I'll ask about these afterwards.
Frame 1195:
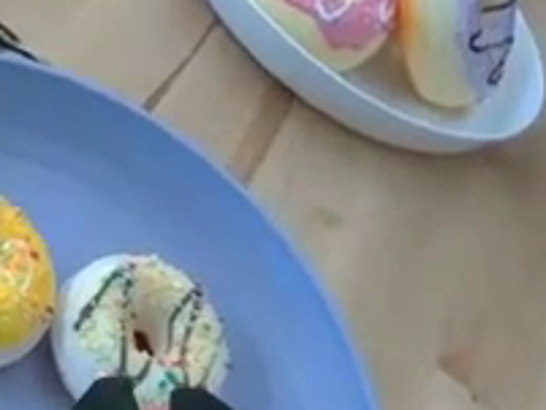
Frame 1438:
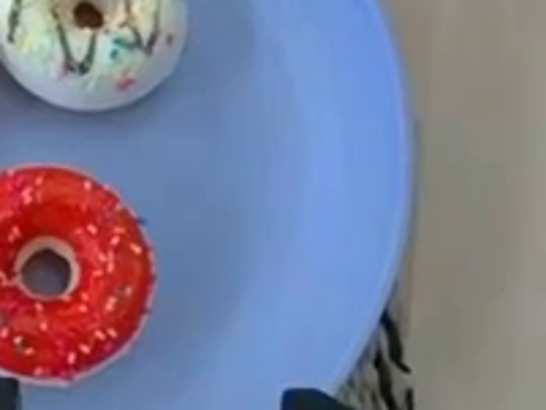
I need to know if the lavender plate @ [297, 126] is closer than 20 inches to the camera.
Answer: yes
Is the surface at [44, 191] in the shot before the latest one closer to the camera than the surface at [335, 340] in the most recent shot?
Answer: no
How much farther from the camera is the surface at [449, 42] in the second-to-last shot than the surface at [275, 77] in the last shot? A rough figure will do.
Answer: 6 inches
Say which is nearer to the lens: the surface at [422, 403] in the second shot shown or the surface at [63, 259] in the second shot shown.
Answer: the surface at [63, 259] in the second shot shown
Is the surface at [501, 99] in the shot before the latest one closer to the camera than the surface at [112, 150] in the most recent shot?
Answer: no
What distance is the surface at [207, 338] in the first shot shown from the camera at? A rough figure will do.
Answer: 9 inches
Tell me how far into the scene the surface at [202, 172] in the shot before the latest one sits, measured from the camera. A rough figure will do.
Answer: 10 inches
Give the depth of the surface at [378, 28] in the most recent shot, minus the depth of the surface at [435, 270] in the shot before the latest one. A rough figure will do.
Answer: -5 inches
